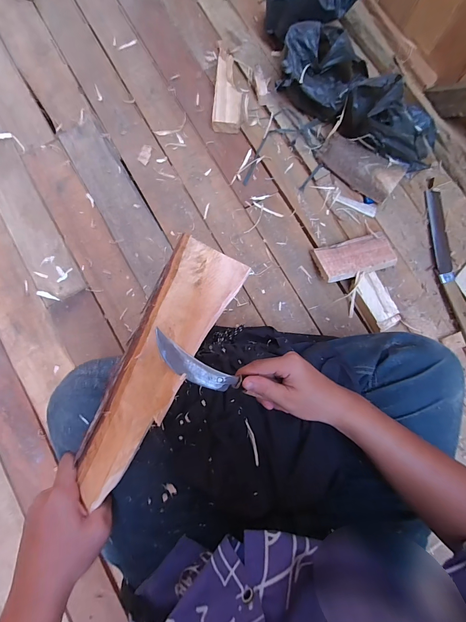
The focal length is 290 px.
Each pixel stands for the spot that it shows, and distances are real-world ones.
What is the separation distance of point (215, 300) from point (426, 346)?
309 millimetres

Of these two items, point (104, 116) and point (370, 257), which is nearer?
point (370, 257)

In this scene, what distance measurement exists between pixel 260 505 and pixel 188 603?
0.372 feet

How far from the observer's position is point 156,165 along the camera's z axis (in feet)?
2.059

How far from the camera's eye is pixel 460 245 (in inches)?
24.07

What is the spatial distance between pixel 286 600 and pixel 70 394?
29.8 cm

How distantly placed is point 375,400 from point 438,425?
0.254 ft

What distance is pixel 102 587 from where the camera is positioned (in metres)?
0.525

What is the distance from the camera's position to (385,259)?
56.2 cm

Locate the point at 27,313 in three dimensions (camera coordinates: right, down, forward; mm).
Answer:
(-413, 4, 582)

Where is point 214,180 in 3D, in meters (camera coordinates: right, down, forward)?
(-0.039, -0.284, 0.630)

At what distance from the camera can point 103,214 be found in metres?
0.614

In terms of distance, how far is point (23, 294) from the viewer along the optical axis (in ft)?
1.929

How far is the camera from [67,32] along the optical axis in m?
0.675

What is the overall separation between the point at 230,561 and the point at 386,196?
66.8 centimetres

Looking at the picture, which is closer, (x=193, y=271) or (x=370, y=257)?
(x=193, y=271)

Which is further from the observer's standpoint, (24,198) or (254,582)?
(24,198)

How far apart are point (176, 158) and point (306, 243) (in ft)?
1.114

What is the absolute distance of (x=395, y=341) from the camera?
42.3 centimetres

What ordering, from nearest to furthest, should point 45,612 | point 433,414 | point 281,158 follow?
point 45,612 < point 433,414 < point 281,158

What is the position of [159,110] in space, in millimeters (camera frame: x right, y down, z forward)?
(-165, -452, 651)

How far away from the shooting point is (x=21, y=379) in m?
0.564

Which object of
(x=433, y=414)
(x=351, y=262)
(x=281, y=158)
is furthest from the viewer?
(x=281, y=158)
